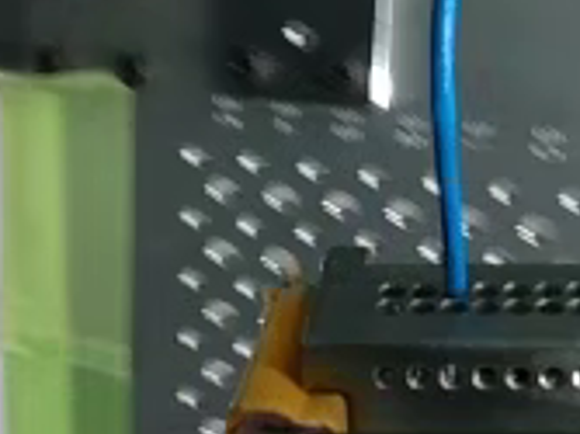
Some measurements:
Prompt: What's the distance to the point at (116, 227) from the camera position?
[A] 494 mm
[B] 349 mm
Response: B

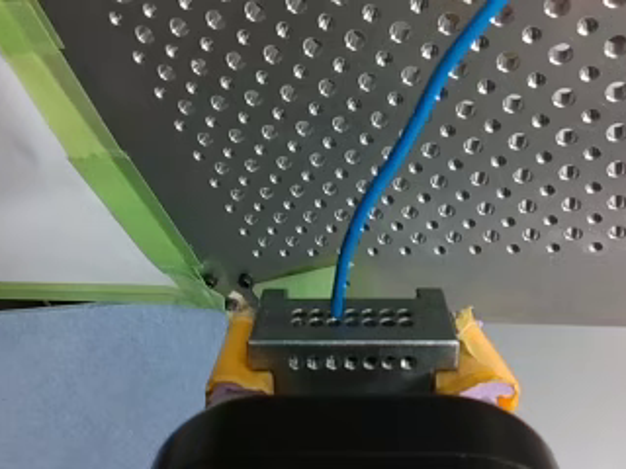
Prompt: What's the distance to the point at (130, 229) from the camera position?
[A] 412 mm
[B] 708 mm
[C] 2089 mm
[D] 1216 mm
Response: A

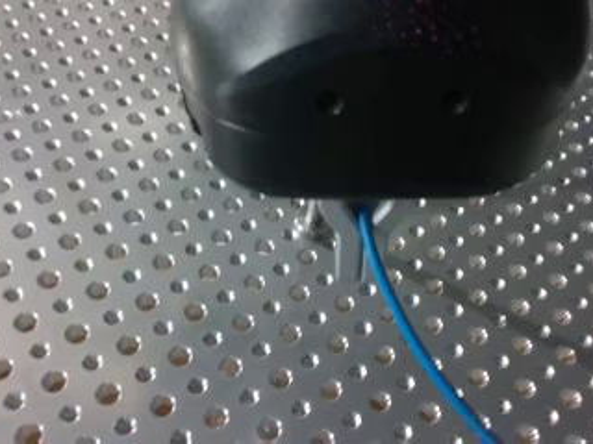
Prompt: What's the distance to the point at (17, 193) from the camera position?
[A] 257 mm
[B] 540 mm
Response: A

